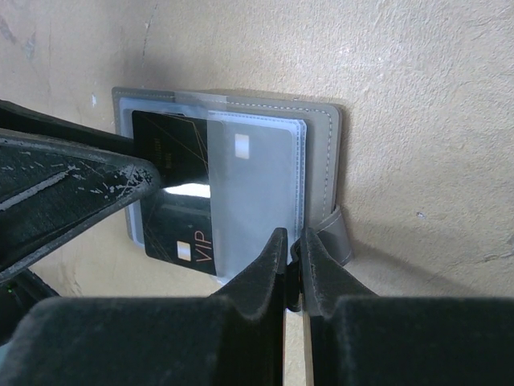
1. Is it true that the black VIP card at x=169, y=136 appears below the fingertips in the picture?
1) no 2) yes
1
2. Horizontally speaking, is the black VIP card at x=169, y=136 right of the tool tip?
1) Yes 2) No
2
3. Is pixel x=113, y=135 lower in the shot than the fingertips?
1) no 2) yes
1
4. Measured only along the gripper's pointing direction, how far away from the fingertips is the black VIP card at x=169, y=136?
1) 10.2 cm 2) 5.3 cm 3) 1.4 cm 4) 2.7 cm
2
